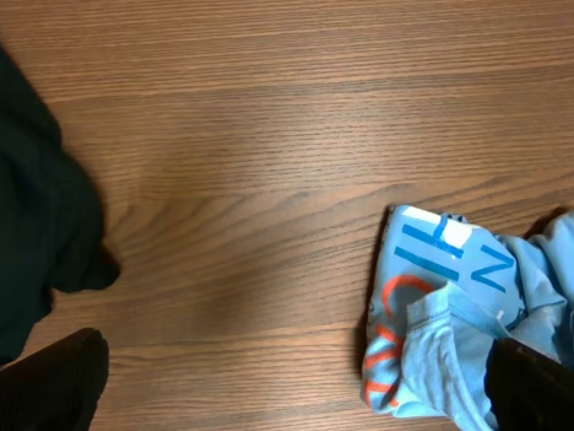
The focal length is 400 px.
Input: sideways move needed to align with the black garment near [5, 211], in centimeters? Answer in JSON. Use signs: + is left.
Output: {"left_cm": 22.1}
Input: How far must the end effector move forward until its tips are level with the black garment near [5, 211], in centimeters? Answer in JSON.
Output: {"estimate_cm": 19.4}
